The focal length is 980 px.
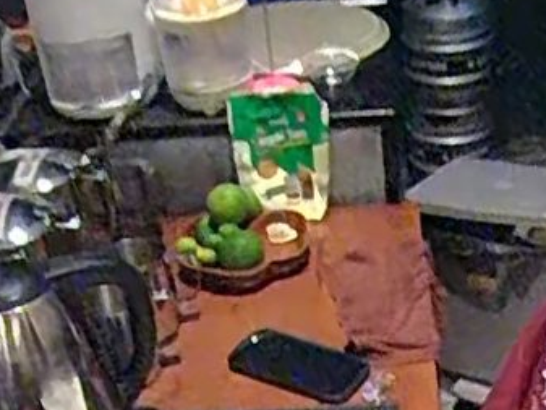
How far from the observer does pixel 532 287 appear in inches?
75.15

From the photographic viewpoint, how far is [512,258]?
1.863 m

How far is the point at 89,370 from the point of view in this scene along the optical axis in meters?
1.083

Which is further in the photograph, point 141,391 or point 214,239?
point 214,239

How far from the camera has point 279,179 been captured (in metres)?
1.506

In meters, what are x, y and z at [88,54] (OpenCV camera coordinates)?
(-0.266, -0.218, 1.444)

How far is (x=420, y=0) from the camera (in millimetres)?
2837

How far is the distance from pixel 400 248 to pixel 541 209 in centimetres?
50.5

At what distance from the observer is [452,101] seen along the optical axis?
2.797 meters

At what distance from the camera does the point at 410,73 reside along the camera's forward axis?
264.5cm

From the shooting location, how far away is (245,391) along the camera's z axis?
1151mm

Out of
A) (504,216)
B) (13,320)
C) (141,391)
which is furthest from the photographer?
(504,216)

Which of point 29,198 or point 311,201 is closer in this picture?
point 29,198

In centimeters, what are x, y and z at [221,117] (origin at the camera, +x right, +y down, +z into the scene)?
(-7.9, -13.5, 152.1)

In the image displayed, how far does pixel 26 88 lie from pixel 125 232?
59.9 centimetres

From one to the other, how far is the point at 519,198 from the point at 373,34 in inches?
17.59

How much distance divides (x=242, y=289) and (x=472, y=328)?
0.592 meters

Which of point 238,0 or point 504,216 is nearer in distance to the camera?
point 238,0

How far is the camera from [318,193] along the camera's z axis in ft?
4.914

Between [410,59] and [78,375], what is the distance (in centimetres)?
182.3

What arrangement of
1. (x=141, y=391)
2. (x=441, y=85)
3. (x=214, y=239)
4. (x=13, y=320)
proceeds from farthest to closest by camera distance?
(x=441, y=85) > (x=214, y=239) > (x=141, y=391) > (x=13, y=320)

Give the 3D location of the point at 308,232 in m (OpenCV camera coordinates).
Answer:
(0.053, 0.041, 1.462)

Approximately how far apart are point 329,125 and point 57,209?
0.492 metres
